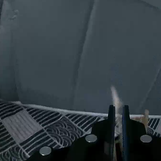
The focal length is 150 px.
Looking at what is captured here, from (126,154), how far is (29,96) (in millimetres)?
341

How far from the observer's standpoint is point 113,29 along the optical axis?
287 millimetres

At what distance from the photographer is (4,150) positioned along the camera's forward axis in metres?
0.254

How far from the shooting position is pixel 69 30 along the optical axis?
0.288m

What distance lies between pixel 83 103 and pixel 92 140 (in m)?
0.312

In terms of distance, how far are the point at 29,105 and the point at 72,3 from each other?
0.905 ft

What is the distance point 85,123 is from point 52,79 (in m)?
0.141

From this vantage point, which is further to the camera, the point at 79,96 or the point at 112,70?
the point at 79,96

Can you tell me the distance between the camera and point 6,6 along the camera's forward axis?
0.258 meters

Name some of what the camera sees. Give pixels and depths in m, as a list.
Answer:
- headboard (94, 25): 0.283 m

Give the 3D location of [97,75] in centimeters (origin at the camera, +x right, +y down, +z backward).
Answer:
(4.1, -1.2, -34.4)

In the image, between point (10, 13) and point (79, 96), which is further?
point (79, 96)

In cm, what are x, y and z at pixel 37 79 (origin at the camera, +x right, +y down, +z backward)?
(-10.4, -0.2, -34.6)

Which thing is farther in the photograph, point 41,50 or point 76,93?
point 76,93

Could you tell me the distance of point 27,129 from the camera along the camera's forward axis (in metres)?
0.320

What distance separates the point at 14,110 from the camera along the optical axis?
1.176 feet

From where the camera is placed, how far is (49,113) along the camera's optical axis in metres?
0.382

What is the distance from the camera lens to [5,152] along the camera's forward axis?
250 millimetres
